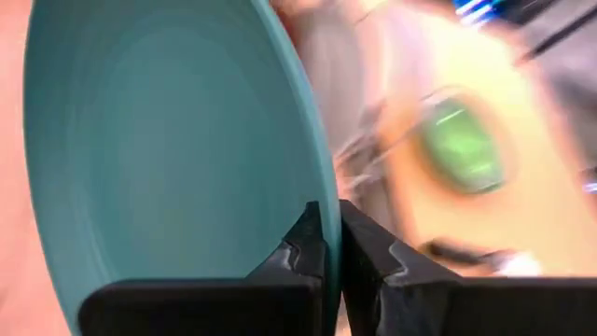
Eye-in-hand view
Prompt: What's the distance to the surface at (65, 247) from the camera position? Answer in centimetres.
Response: About 17.4 centimetres

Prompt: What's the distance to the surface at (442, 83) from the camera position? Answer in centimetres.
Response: About 73.1 centimetres

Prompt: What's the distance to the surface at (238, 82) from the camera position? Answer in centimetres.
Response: About 12.2 centimetres

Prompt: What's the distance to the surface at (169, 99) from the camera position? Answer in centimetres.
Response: About 14.6 centimetres

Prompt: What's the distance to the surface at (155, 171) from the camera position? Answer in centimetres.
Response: About 15.9 centimetres

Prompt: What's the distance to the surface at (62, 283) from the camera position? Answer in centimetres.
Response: About 16.9 centimetres

